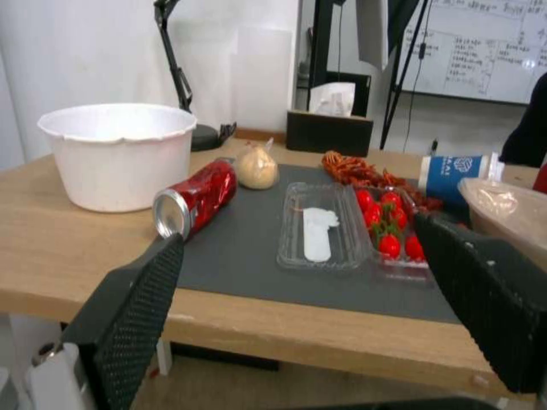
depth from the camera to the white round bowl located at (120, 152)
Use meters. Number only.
0.373
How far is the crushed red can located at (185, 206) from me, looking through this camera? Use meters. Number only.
0.338
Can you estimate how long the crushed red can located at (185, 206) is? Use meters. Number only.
0.136
